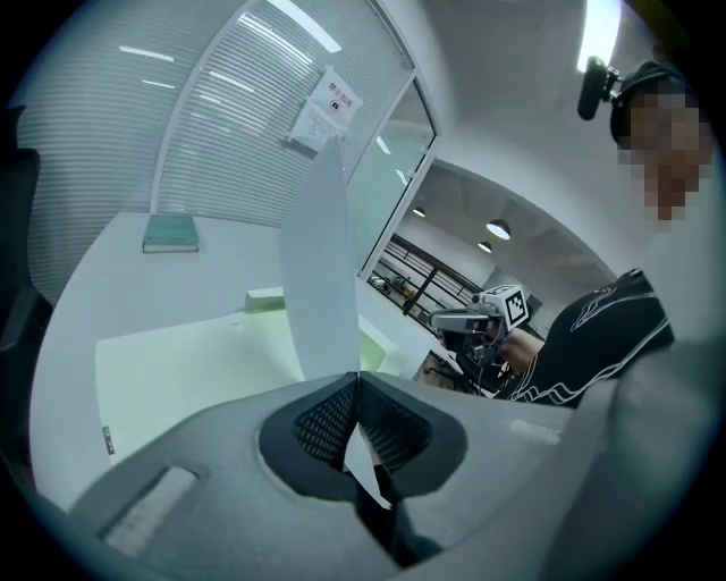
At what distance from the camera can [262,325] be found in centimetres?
33.8

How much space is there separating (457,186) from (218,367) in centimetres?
567.5

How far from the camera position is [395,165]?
1.611m

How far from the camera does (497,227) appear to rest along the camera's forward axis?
9.013 ft

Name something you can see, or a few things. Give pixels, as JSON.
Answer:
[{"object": "sheet", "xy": [323, 267]}]

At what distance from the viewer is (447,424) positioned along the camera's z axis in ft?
0.178

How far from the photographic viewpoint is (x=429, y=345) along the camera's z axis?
1.994ft

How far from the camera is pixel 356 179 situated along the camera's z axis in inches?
47.90

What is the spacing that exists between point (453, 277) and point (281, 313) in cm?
205.2

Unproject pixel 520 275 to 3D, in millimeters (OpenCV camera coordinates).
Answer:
(5278, -444, 4476)

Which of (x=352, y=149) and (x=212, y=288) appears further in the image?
(x=352, y=149)

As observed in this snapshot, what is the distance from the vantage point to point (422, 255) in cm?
210.2

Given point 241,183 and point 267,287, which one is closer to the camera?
point 267,287

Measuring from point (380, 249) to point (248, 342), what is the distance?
2.003 m

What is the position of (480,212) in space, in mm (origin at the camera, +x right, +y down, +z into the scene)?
(3536, -2251, 4236)

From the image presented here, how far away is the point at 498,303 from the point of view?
0.842 ft

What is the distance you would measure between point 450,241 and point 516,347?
6132mm

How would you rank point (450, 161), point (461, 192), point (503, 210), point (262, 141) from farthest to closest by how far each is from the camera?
point (461, 192) → point (503, 210) → point (450, 161) → point (262, 141)
